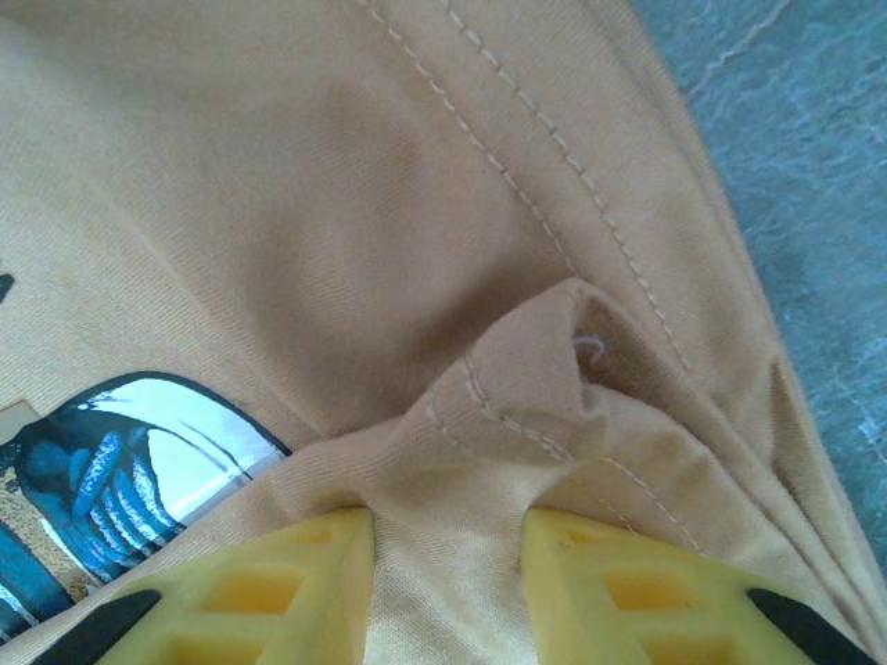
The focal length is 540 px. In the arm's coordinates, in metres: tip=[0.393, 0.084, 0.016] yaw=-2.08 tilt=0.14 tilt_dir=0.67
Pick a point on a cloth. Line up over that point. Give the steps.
Cloth: at (430, 232)
Going straight down, the gripper lands at: (451, 531)
Error right in the image ~ -0.003 m
Error up in the image ~ 0.052 m
Image right, in the arm's axes = (cos(yaw), sin(yaw)) = (cos(-2.08), sin(-2.08)) = (-0.487, -0.873)
Image up, in the arm's axes = (-sin(yaw), cos(yaw)) = (0.873, -0.487)
Move = error right * image right + error up * image up = -0.003 * (-0.487, -0.873) + 0.052 * (0.873, -0.487) = (0.047, -0.023) m
New position = tip + move = (0.393, 0.084) + (0.047, -0.023) = (0.440, 0.061) m
Distance to move = sqrt(0.047**2 + (-0.023)**2) = 0.052 m
Lined up to begin with (within 0.02 m)? 0.052 >= 0.02, so no
